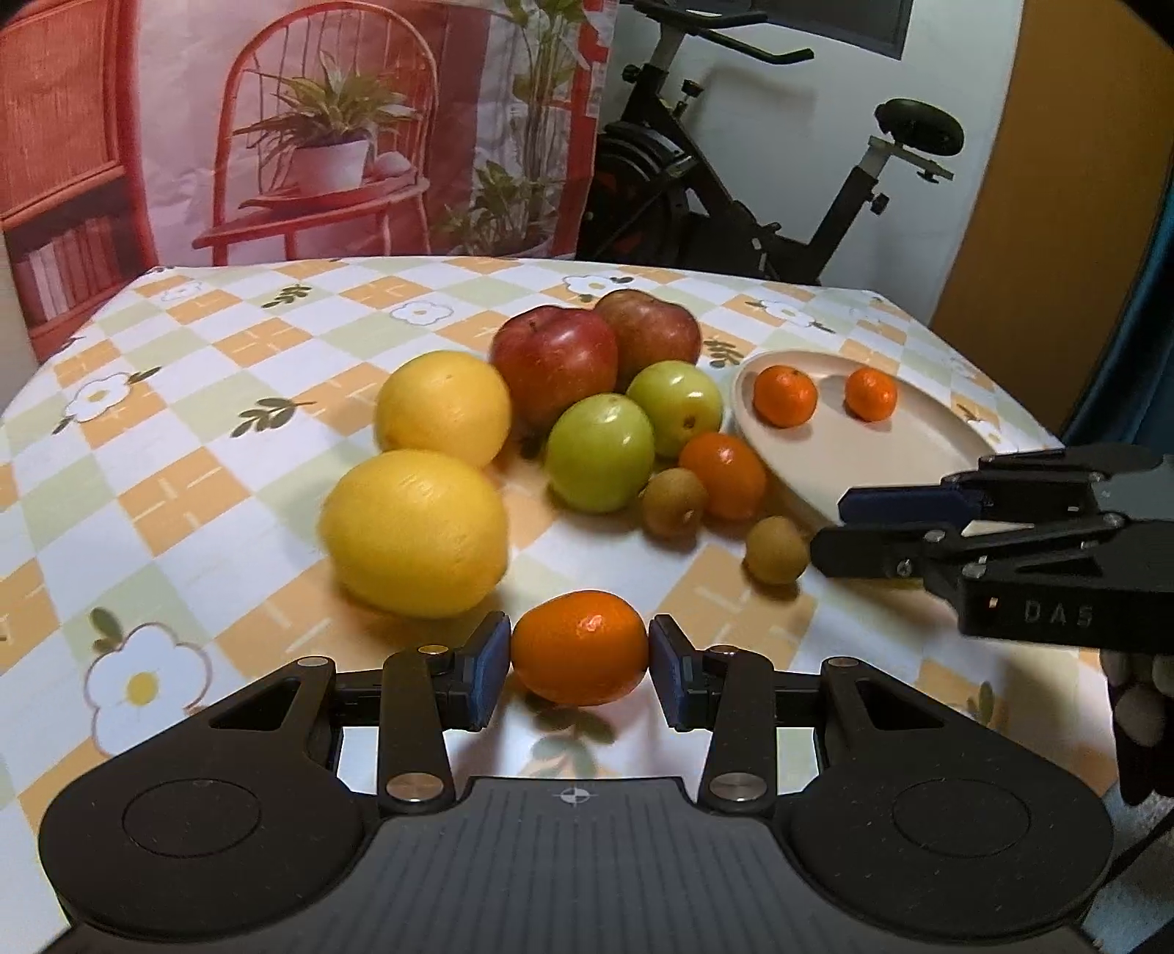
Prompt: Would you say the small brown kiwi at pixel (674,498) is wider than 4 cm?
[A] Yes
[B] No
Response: [B]

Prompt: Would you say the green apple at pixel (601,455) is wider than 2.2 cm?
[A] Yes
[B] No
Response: [A]

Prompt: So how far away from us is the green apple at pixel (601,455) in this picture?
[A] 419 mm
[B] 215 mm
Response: [B]

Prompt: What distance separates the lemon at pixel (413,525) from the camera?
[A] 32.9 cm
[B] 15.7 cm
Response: [B]

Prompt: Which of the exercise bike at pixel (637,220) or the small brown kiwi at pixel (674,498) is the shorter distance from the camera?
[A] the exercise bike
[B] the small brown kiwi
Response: [B]

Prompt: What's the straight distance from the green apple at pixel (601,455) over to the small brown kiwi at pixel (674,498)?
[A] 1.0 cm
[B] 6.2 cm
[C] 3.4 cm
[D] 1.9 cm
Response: [C]

